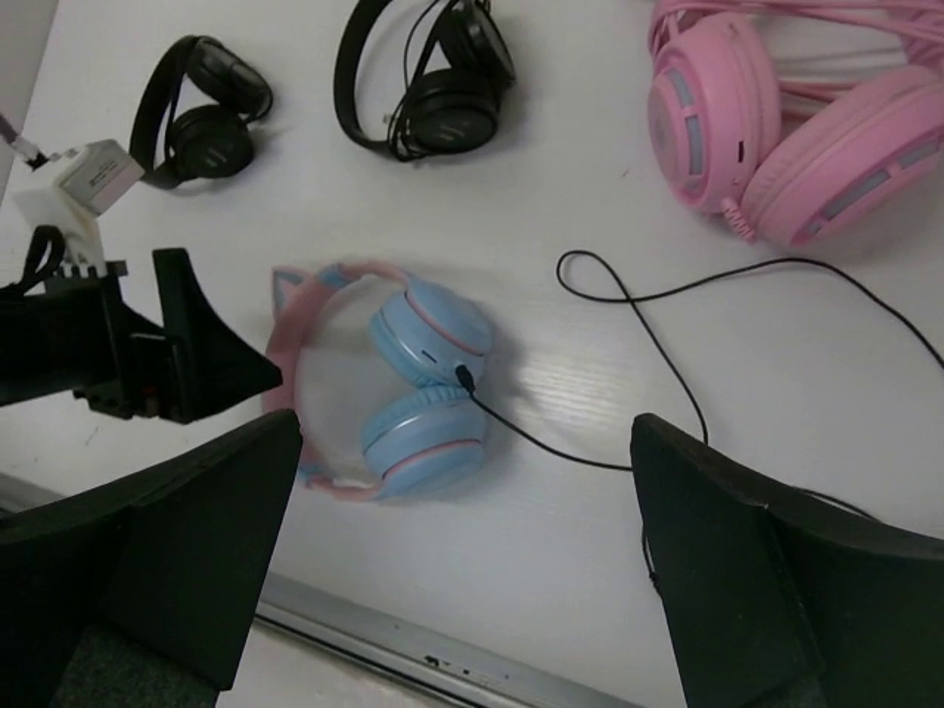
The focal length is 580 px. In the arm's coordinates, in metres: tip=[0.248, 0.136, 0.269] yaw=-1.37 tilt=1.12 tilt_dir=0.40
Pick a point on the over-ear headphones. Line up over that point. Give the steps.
Over-ear headphones: at (424, 441)
Where the gripper would land: (630, 454)
Error right in the picture ≈ -0.113 m
Error up in the picture ≈ 0.008 m
Picture right, in the arm's axes = (cos(yaw), sin(yaw)) = (cos(-1.37), sin(-1.37)) = (0.199, -0.980)
Picture up, in the arm's axes = (-sin(yaw), cos(yaw)) = (0.980, 0.199)
Move = error right × picture right + error up × picture up = -0.113 × (0.199, -0.980) + 0.008 × (0.980, 0.199) = (-0.015, 0.112) m
New position = tip + move = (0.248, 0.136) + (-0.015, 0.112) = (0.233, 0.248) m
Distance to move = √((-0.015)² + 0.112²) = 0.113 m
Lined up to begin with (within 0.02 m)? 0.113 ≥ 0.02, so no
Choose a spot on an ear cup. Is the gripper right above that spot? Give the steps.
Ear cup: at (870, 143)
Where the gripper would land: (630, 454)
Error right in the picture ≈ 0.133 m
Error up in the picture ≈ 0.136 m
Picture right, in the arm's axes = (cos(yaw), sin(yaw)) = (cos(-1.37), sin(-1.37)) = (0.199, -0.980)
Picture up, in the arm's axes = (-sin(yaw), cos(yaw)) = (0.980, 0.199)
Move = error right × picture right + error up × picture up = 0.133 × (0.199, -0.980) + 0.136 × (0.980, 0.199) = (0.160, -0.103) m
New position = tip + move = (0.248, 0.136) + (0.160, -0.103) = (0.408, 0.033) m
Distance to move = √(0.160² + (-0.103)²) = 0.190 m
Lined up (within 0.02 m)? 0.190 ≥ 0.02, so no
